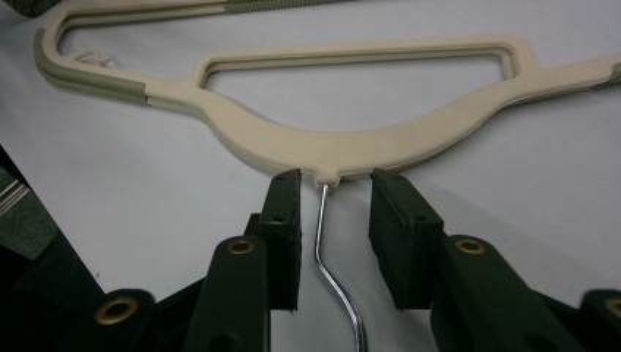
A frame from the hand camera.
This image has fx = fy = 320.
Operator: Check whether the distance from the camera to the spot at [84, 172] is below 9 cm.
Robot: nope
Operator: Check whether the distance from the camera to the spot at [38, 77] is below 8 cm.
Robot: nope
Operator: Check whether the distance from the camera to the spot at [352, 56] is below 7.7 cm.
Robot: nope
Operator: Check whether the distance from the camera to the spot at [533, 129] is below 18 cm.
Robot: yep
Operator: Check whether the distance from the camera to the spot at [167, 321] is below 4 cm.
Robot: nope
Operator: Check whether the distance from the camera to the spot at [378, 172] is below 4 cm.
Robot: nope
